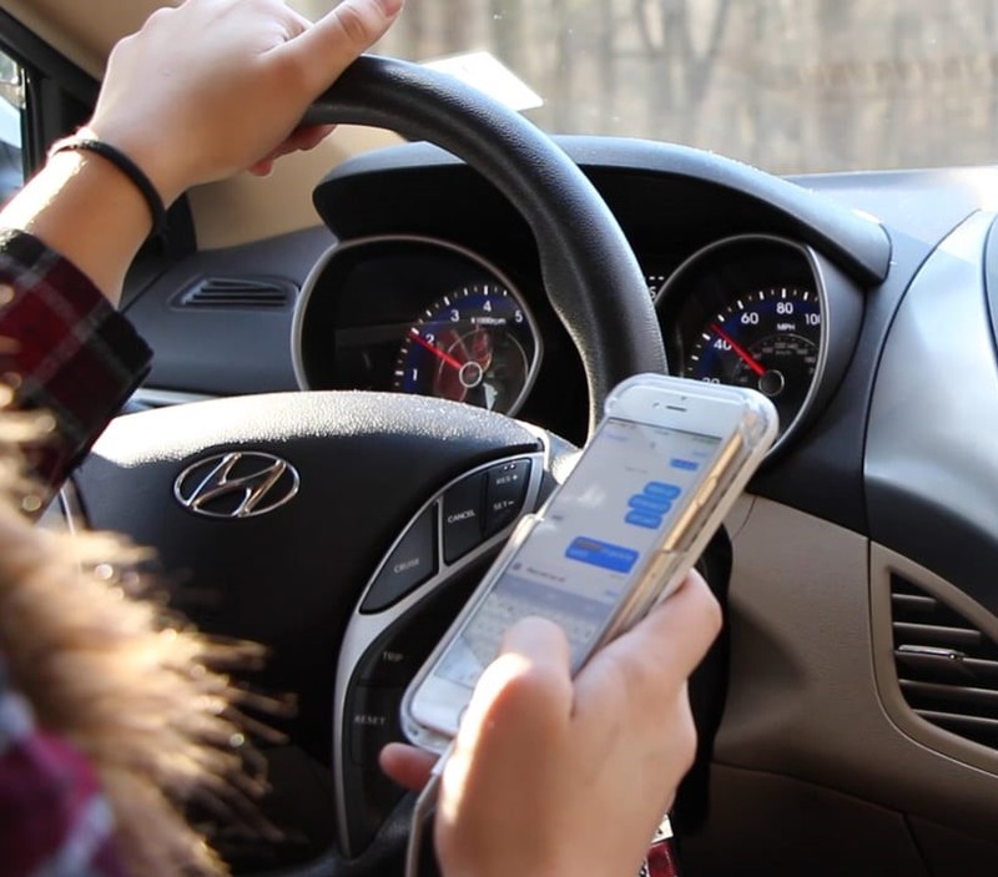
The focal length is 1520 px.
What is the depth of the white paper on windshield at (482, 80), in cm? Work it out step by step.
Edge pixels: (442, 58), (542, 106)
True span ≈ 11.6 cm
Span in pixels = √((542 − 442)² + (106 − 58)²) = 111 px
Distance = focal length × true span / span in pixels = 1520 × 11.6 / 111 = 158.8 cm
